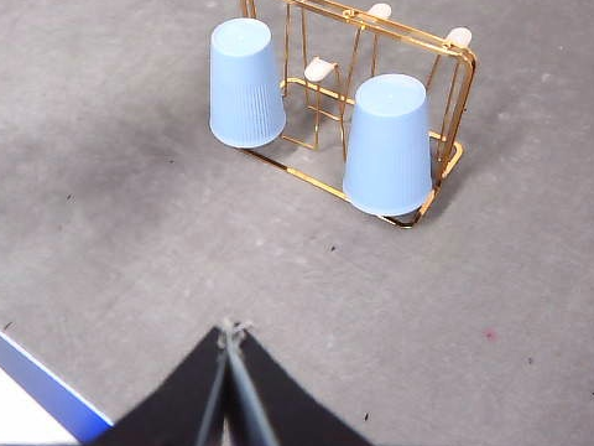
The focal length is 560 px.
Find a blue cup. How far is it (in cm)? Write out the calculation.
Location: (246, 109)
Endpoints: (248, 19), (248, 146)
Apparent size = 146 - 19 = 127 px
Real size: about 12.1 cm
Depth = focal length * real size / apparent size = 560 * 12.1 / 127 = 53.4 cm
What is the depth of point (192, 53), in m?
0.732
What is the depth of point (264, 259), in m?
0.555
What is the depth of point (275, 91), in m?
0.539
